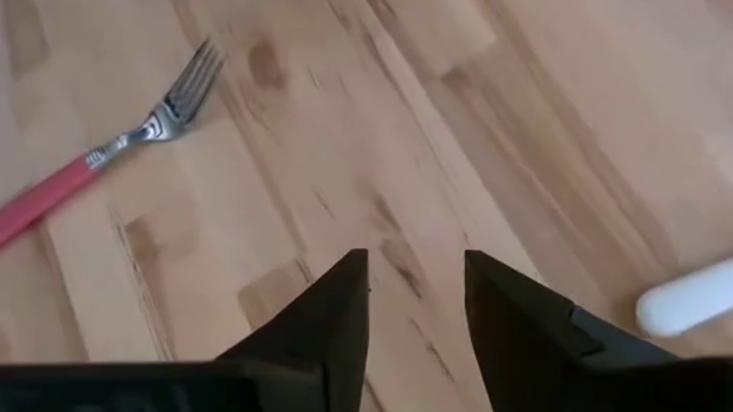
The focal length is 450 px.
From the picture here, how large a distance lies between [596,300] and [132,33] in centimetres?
28.9

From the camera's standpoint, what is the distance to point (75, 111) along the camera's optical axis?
0.269 metres

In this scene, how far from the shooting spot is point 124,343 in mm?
237

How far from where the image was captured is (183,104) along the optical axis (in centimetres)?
25.1

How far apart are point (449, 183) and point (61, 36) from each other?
0.259 meters

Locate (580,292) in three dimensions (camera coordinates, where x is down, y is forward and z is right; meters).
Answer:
(0.037, 0.190, 0.092)

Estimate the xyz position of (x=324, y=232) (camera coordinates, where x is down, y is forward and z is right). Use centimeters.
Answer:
(1.3, 22.2, -2.0)

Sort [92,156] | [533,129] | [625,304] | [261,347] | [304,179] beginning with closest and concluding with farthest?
1. [261,347]
2. [625,304]
3. [533,129]
4. [304,179]
5. [92,156]

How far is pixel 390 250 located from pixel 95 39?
0.225 metres

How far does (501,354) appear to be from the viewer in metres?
0.081

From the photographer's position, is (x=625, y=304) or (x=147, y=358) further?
(x=147, y=358)

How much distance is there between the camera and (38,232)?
26.1cm

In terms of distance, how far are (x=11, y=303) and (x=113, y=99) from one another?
0.127 m

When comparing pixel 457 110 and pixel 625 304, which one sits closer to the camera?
pixel 625 304

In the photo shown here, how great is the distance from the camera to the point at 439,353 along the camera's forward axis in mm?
200

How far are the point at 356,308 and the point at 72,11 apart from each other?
0.309 metres

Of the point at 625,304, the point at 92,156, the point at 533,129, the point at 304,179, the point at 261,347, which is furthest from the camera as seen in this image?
the point at 92,156

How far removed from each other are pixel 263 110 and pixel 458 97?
0.338ft

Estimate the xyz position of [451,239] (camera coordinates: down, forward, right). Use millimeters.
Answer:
(15, 207, 39)

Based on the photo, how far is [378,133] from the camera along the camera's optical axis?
224 millimetres

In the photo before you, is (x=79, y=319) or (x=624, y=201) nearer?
(x=624, y=201)

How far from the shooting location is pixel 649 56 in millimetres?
199

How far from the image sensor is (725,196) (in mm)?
183
